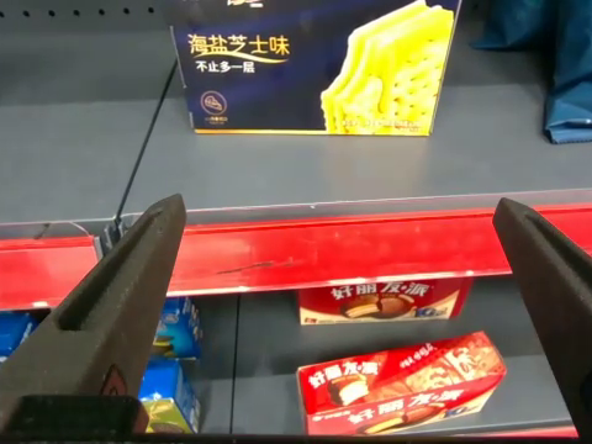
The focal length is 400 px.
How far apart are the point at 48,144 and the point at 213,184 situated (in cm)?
12.7

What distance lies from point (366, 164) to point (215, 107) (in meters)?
0.102

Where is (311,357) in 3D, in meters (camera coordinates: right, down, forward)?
(0.023, 0.199, 0.593)

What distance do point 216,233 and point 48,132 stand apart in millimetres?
160

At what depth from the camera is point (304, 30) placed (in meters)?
0.219

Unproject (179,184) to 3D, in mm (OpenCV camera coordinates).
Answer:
(-67, -22, 237)

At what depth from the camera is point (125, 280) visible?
89 mm

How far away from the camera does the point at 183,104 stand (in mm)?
305

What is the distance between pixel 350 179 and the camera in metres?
0.232

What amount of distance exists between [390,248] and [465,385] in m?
0.333

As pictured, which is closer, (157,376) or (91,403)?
(91,403)

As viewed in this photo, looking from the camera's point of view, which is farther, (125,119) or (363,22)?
(125,119)

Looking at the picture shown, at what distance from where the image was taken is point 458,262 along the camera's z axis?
0.746 feet

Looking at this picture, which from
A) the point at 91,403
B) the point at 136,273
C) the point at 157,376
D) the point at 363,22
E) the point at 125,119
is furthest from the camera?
the point at 157,376

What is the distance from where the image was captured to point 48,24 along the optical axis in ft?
1.411

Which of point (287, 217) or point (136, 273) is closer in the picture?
point (136, 273)

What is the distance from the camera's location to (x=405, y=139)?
259 millimetres

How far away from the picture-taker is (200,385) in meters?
0.574

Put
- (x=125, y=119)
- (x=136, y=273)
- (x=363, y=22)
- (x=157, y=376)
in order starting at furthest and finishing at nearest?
(x=157, y=376)
(x=125, y=119)
(x=363, y=22)
(x=136, y=273)

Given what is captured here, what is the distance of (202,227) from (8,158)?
0.483 ft

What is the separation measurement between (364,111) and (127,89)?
7.78 inches

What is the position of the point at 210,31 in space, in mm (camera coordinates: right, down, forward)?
(-47, -105, 224)

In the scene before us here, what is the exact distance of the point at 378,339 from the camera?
0.604 m
